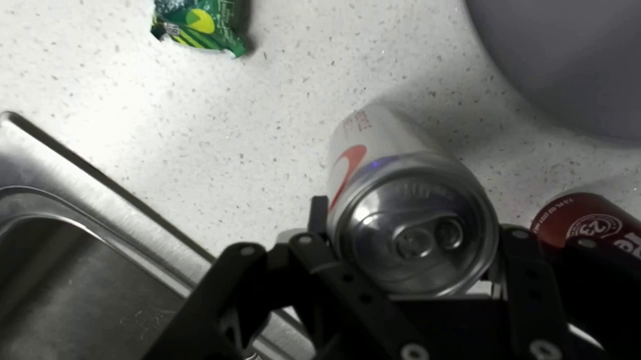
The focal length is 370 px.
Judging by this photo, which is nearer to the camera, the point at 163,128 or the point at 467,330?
the point at 467,330

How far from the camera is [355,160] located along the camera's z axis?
0.144m

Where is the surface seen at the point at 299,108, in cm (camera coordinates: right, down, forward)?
(-1.5, -4.1, 22.3)

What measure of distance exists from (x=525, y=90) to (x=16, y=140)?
1.015 ft

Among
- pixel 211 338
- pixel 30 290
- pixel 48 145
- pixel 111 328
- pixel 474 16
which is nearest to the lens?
pixel 211 338

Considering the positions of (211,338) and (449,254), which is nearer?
(211,338)

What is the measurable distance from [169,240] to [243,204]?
64 mm

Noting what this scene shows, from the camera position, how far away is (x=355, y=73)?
215mm

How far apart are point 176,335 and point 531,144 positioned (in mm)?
227

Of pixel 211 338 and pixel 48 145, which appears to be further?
pixel 48 145

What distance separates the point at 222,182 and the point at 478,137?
0.168 m

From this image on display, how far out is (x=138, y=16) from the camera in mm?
205

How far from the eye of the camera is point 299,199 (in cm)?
24.7

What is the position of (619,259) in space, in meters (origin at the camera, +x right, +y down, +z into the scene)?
(0.086, 0.024, 0.107)

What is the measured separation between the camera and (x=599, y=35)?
20.0 cm

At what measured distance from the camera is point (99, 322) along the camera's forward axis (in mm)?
458

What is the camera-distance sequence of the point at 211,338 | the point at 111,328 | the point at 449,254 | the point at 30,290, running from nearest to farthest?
the point at 211,338, the point at 449,254, the point at 30,290, the point at 111,328

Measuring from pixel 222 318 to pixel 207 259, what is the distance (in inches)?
7.46

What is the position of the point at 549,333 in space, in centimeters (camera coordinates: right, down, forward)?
(4.5, 3.2, 7.4)

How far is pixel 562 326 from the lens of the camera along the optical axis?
7.6 centimetres

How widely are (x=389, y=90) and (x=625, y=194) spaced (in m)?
0.173

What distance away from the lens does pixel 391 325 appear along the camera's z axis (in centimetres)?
7.6

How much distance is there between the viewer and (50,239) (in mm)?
345
